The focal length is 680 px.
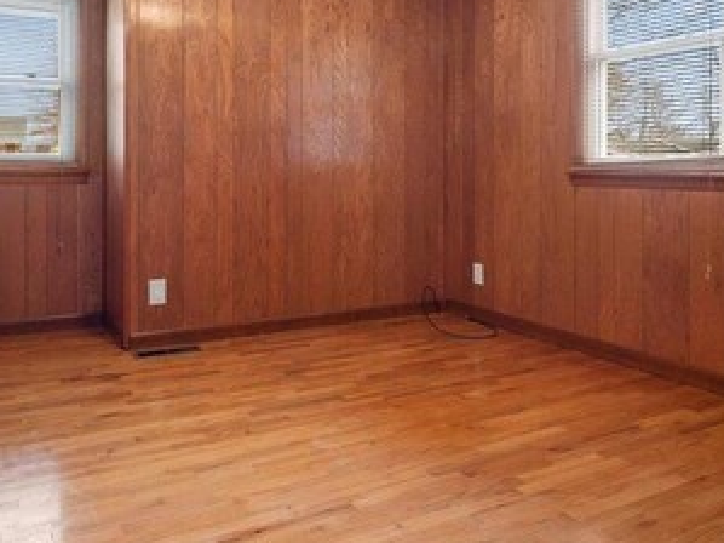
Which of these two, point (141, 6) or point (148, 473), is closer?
point (148, 473)

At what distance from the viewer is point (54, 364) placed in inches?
131

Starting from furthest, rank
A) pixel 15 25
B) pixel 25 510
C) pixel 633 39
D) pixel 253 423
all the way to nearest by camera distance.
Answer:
1. pixel 15 25
2. pixel 633 39
3. pixel 253 423
4. pixel 25 510

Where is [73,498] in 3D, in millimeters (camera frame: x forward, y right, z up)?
(2015, -818, -632)

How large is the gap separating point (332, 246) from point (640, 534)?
261 cm

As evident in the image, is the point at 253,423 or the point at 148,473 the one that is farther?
the point at 253,423

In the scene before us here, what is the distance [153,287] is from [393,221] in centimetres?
151

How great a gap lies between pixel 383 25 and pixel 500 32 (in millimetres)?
728

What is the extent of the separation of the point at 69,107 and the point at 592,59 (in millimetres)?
2952

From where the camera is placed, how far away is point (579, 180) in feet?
11.3

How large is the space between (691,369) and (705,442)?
0.67 m

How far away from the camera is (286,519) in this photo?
1.89 m

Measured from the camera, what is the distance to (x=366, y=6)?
4042mm

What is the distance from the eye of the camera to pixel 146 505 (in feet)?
6.48

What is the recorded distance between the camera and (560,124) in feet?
11.6

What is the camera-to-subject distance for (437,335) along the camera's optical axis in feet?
12.8

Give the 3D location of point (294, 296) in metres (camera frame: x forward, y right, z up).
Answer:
(4.02, -0.40, -0.13)

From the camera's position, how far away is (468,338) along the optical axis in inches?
151

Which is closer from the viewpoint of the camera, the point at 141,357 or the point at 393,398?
the point at 393,398

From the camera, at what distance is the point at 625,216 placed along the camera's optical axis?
10.6ft

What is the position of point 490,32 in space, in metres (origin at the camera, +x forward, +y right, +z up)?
(3.94, 0.77, 1.44)

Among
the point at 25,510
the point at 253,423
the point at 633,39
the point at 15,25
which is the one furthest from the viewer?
the point at 15,25

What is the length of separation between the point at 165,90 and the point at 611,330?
259 cm
